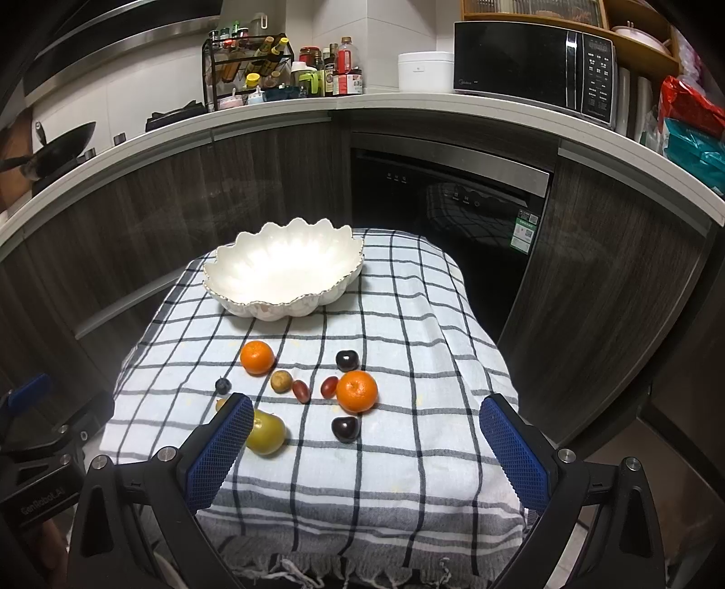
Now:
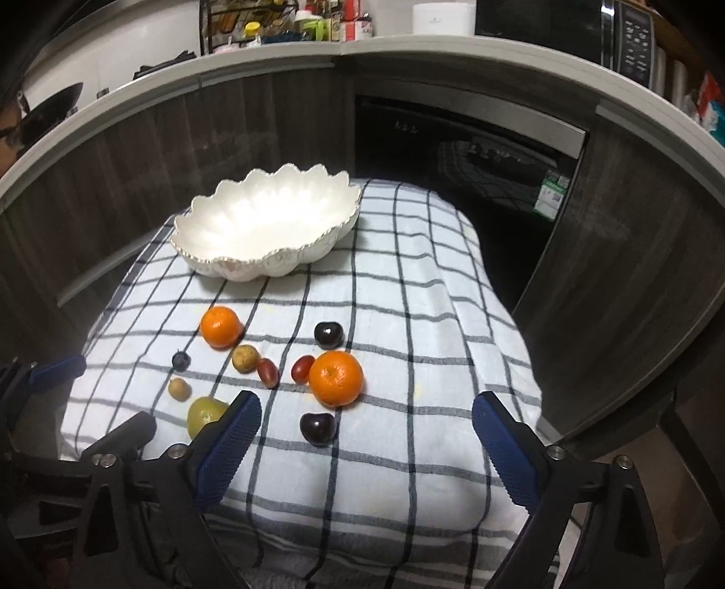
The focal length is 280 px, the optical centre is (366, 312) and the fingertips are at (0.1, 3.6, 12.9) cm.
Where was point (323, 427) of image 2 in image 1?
[350, 427]
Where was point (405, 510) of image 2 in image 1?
[417, 485]
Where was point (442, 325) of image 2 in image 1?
[435, 348]
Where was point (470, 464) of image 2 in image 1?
[464, 447]
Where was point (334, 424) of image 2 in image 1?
[358, 425]
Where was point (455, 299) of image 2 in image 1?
[444, 328]
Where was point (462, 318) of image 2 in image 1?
[451, 342]
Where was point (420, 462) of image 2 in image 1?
[425, 448]
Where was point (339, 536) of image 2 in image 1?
[367, 511]
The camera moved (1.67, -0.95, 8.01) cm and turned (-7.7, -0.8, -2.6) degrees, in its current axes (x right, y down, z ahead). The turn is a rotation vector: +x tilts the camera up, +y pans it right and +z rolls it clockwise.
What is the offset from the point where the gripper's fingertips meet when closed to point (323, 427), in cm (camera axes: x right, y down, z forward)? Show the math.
Match in image 1: (350, 427)
Lens distortion: small
Corrected for the turn = (350, 427) rotated by (7.7, 0.8, 2.6) degrees = (350, 384)
Disparity in y = 384 - 427 = -43 px
Pixels from centre = 384 - 312 = 72 px
Depth = (focal length * move down - pixels from centre * move ahead) / disparity = (280 * (-0.95) - 72 * 8.01) / (-43) = (-266 - 576.72) / (-43) = -842.72 / (-43) = 19.6 cm
Right of the camera: about -3.2 cm
Down from the camera: about 8.7 cm
From the fingertips = (right, down, depth) - fingertips = (-3.2, 8.7, 19.6) - (0.1, 3.6, 12.9) = (-3.3, 5.1, 6.7) cm
Would the fingertips close on that exact spot? no
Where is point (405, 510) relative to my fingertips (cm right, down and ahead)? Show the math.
Match in image 1: (417, 485)
Lens distortion: too large to triangulate
Depth: about 16.4 cm
Right of the camera: about 2.9 cm
Down from the camera: about 14.4 cm
From the fingertips = (right, down, depth) - fingertips = (2.9, 14.4, 16.4) - (0.1, 3.6, 12.9) = (2.8, 10.8, 3.5) cm
Would the fingertips close on that exact spot? no
